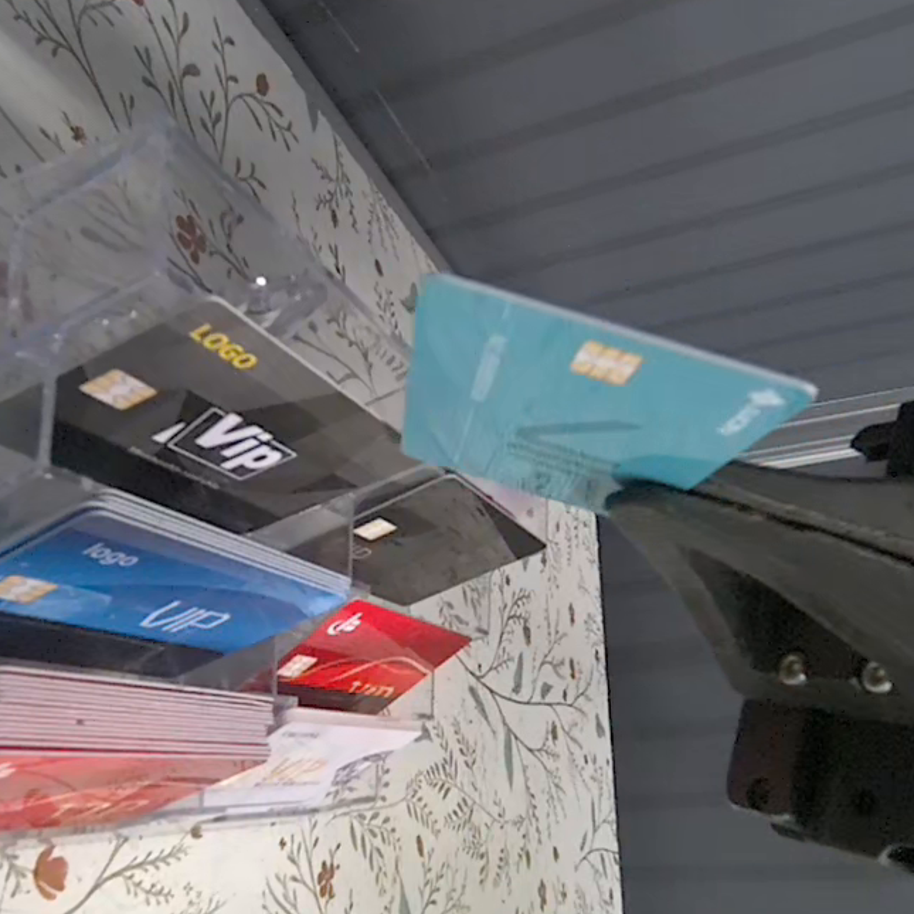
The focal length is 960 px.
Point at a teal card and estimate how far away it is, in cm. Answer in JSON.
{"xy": [574, 393], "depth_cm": 14.8}
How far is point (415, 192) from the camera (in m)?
0.548
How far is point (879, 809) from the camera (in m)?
0.207
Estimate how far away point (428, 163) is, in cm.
52.7
